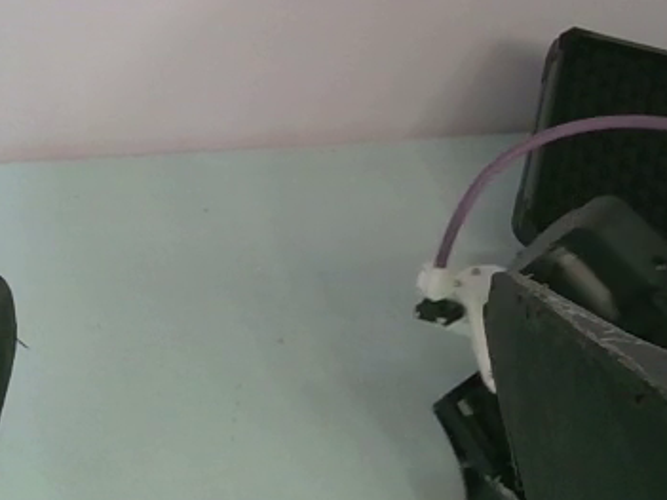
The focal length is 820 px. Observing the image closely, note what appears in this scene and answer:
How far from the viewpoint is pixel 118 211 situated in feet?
2.374

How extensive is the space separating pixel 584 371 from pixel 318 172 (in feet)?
2.386

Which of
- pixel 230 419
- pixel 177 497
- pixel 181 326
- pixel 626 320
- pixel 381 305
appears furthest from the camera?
pixel 381 305

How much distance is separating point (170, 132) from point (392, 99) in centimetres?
23.8

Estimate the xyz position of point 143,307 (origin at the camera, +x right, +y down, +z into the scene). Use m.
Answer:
(-0.155, 0.046, 0.656)

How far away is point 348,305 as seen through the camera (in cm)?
71.0

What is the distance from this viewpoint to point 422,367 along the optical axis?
0.679m

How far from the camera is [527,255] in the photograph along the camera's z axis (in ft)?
1.349

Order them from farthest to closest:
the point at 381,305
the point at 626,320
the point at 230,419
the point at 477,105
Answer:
the point at 477,105
the point at 381,305
the point at 230,419
the point at 626,320

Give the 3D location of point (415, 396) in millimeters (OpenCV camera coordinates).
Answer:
(62, 113, 656)

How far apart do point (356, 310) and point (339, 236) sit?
0.089 metres

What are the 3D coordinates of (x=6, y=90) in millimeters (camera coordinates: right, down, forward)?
(-291, -141, 694)

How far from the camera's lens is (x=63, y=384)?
58.7 cm

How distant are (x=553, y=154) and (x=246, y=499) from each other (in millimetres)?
407

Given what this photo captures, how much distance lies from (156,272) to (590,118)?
0.411 metres

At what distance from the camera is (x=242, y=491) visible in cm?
56.3

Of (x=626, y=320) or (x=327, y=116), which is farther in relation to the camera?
(x=327, y=116)

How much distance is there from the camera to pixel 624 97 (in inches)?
29.91

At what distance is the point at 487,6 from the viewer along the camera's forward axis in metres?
0.820

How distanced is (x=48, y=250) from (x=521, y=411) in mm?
604

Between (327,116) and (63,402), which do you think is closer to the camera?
(63,402)

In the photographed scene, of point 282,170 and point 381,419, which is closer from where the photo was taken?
point 381,419

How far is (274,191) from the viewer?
79.5 centimetres
